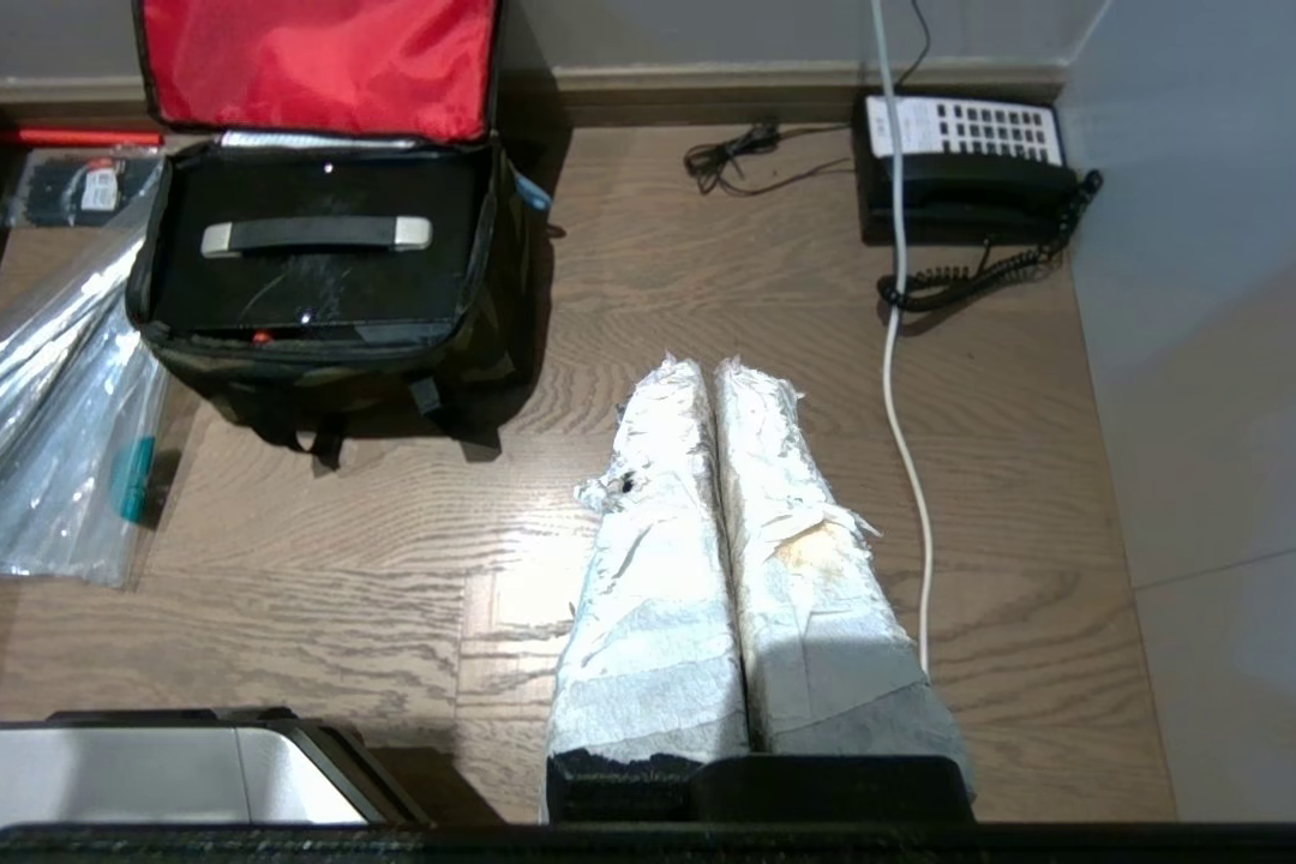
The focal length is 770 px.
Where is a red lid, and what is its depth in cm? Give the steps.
Pixel: (348, 67)
Edge pixels: (144, 70), (489, 70)
Size in the image = 489 - 144 = 345 px
Actual size ≈ 31.7 cm
Depth = focal length * actual size / size in the image = 770 * 31.7 / 345 = 70.8 cm
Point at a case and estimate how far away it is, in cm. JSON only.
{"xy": [333, 292], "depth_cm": 65.9}
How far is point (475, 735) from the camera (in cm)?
68.8
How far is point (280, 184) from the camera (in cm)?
70.0
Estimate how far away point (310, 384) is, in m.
0.660
